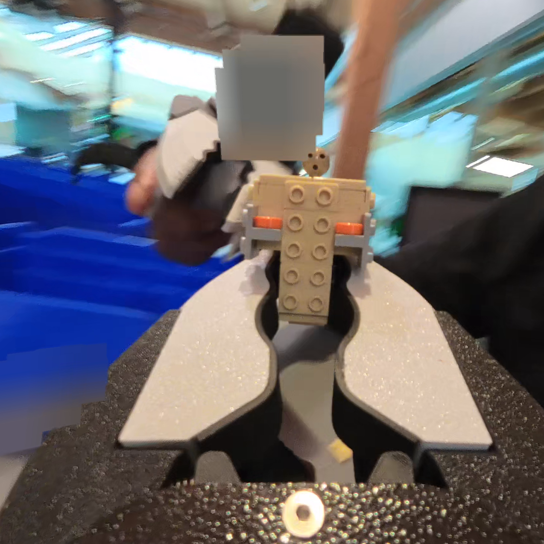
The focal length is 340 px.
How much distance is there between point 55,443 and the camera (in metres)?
0.066

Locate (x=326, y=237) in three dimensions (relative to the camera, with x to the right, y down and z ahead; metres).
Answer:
(0.017, -0.010, 0.101)

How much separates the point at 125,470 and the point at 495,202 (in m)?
0.440

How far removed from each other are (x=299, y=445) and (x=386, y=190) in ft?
15.129

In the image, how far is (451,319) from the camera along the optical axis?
8.6 cm

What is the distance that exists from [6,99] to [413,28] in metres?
5.661

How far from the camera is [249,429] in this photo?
7.0cm

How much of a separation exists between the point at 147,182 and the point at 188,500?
18.8 centimetres

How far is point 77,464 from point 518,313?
1.247 ft

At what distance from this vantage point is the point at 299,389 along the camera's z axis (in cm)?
33.8

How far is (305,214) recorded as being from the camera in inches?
3.99

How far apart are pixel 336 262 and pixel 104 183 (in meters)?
0.545

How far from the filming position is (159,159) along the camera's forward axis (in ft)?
0.558

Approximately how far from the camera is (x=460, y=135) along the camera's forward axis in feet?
10.902

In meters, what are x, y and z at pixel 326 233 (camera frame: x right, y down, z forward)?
(0.017, -0.011, 0.101)

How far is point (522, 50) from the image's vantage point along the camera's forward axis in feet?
9.688

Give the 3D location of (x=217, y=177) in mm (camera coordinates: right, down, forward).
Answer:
(-33, -61, 230)

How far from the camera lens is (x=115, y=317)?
22.3 centimetres
